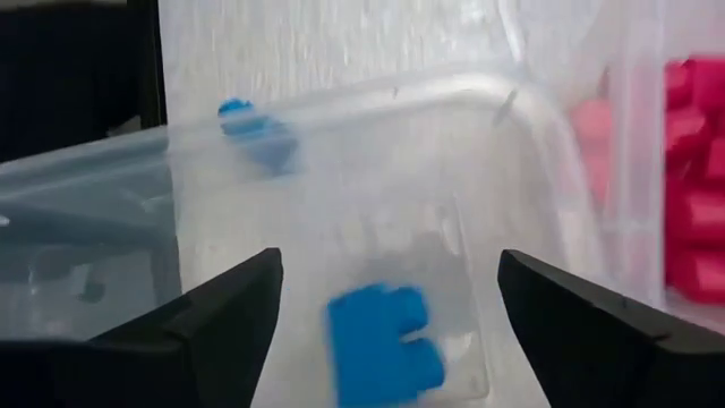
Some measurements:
**Question:** The red block located at (688, 132) is on the left or the right of the end effector?
**Answer:** It's right for the red block located at (688, 132).

**Question:** Distance from the jaw tips to the red block located at (688, 132) along the approach axis in m?
**Answer:** The red block located at (688, 132) is 0.108 meters ahead.

**Question:** How big is the gap between the gripper tips and the blue block located at (389, 368) in m?
**Answer:** approx 0.143 meters

**Question:** In the camera on the hand, the red block located at (688, 132) is how much up or down from the gripper center line in m?
**Answer:** I'd say 0.022 meters up.

